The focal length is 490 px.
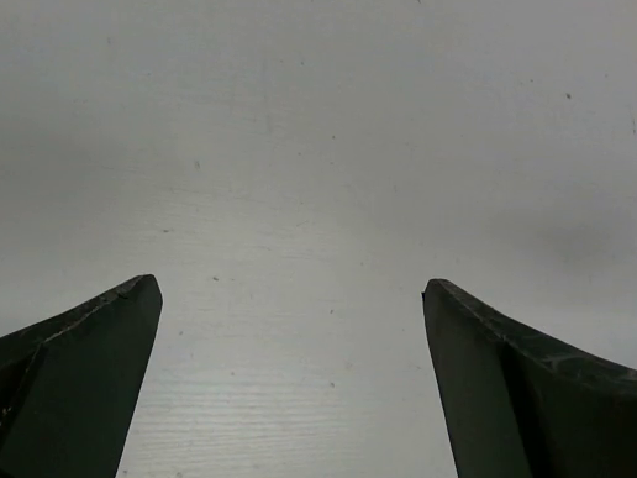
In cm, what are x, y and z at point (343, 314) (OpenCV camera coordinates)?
(2.0, 5.9, 38.0)

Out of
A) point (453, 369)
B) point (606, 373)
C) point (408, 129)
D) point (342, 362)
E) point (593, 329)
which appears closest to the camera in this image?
point (606, 373)

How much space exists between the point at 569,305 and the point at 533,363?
46.9 cm

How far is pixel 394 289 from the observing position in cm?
40.3

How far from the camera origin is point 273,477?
0.346m

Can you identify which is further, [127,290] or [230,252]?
[230,252]

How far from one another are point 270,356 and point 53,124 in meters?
0.213

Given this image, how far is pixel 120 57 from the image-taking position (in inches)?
12.59

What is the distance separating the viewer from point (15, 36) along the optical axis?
0.293 m

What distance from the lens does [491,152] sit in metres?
0.463

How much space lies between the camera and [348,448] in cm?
37.4

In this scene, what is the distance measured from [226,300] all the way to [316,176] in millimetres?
118

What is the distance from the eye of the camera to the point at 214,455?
0.329 metres

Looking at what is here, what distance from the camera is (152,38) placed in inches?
12.99

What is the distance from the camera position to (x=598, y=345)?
0.509 metres

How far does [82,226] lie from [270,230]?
5.03 inches

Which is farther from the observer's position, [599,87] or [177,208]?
[599,87]

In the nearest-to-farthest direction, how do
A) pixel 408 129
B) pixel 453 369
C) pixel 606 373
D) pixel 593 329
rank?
pixel 606 373, pixel 453 369, pixel 408 129, pixel 593 329

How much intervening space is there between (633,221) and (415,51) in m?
0.331

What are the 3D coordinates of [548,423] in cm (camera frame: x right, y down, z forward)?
(3.5, 2.8, 7.4)

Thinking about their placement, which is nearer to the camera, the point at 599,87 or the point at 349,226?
the point at 349,226

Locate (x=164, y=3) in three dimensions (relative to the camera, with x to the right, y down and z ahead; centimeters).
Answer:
(-10.9, -16.6, 33.6)

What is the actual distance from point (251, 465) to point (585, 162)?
450mm
